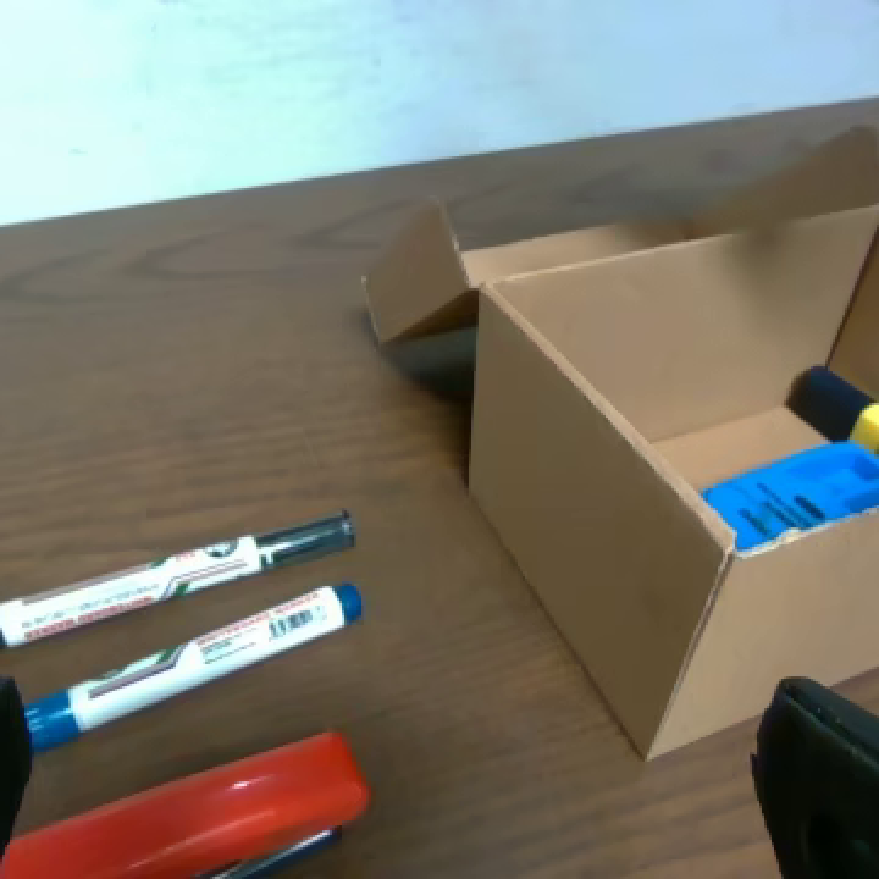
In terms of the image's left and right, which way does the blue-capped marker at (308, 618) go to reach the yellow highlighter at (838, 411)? right
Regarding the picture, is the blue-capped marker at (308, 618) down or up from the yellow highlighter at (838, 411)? down
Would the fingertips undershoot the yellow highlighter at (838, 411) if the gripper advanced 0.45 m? no
